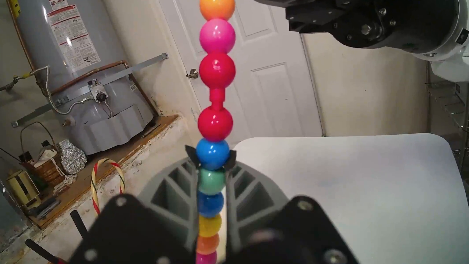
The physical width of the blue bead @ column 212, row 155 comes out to 2 cm.
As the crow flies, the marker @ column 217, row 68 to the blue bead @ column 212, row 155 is 5 cm.
